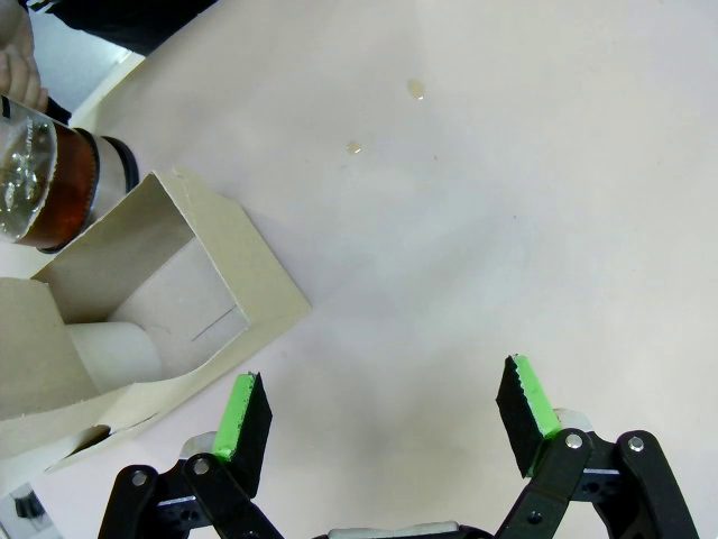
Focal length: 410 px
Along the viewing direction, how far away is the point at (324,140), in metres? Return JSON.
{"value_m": 0.250}
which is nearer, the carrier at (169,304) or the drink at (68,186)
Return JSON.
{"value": "drink"}
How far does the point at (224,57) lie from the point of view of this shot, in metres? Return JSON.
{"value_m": 0.264}
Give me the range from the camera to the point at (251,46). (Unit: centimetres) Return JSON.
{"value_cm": 26.1}
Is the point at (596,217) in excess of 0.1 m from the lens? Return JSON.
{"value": true}
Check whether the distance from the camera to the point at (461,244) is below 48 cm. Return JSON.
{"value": true}
